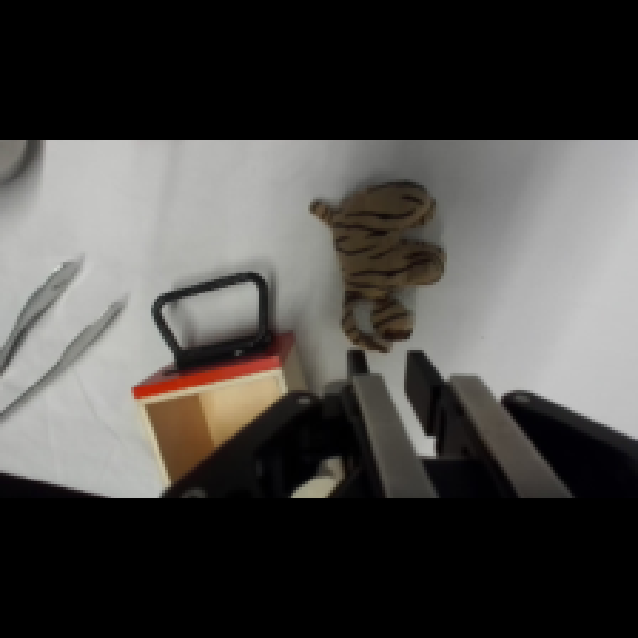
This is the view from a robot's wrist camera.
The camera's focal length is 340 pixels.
Question: How much further from the lens than the tiger at pixel (383, 257) is the spot at (545, 348)?
Answer: 0.081 metres

Question: The spot at (274, 169) is how far from the camera?
Answer: 0.294 metres

Question: How far from the camera would you say the spot at (272, 206) is?
Answer: 0.303 metres

